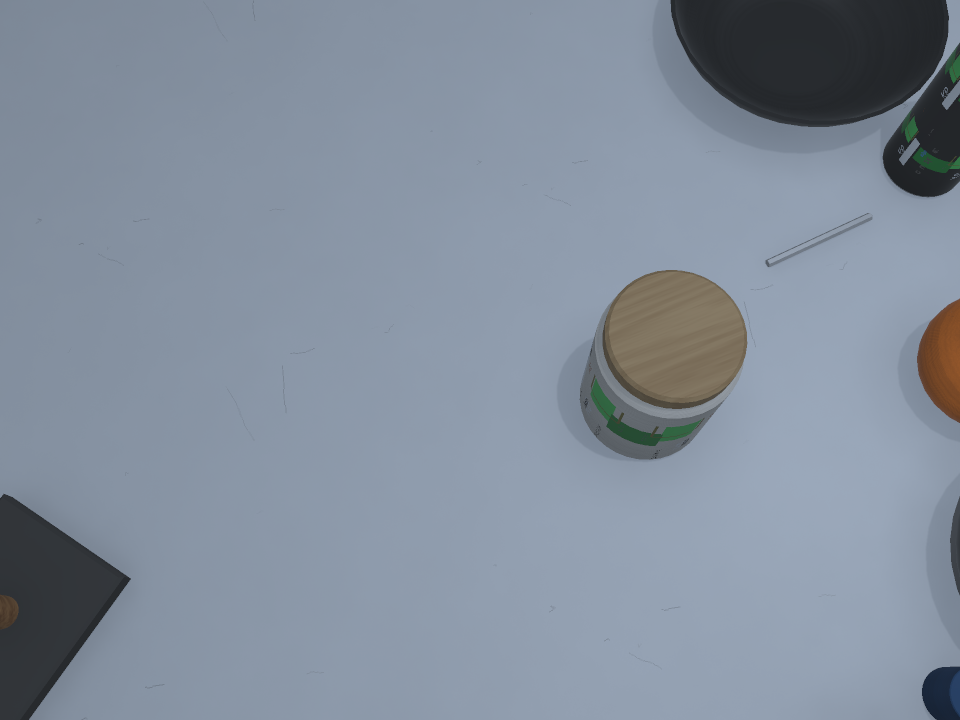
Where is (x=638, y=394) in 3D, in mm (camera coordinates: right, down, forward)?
(80, 17, 481)

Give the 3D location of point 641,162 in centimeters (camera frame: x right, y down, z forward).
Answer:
(11.1, -13.5, 65.1)

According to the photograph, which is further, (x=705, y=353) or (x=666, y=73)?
(x=666, y=73)

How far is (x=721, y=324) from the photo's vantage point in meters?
0.485

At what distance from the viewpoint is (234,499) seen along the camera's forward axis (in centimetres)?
57.8

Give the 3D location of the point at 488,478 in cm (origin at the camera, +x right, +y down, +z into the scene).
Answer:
(0.5, 7.2, 58.1)

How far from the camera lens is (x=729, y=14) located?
0.684m

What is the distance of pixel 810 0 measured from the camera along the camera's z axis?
0.688 metres

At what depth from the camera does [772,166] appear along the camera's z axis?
64.9 centimetres

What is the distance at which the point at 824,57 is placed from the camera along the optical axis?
67.2 cm

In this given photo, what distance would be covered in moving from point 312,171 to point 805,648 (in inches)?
17.14

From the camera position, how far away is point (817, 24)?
682 mm

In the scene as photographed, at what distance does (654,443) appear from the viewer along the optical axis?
53.9 centimetres

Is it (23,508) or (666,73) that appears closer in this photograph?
(23,508)

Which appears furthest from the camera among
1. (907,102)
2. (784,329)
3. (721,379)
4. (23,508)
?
(907,102)

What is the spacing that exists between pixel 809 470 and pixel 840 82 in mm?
280

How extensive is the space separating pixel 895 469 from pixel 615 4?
37.9cm

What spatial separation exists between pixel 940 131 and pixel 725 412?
0.700ft

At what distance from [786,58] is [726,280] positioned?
178 mm

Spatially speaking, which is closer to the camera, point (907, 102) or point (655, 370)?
point (655, 370)

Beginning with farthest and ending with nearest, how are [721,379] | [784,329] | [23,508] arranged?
1. [784,329]
2. [23,508]
3. [721,379]

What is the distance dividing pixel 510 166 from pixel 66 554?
14.66 inches

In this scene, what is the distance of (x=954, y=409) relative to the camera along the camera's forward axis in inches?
21.70
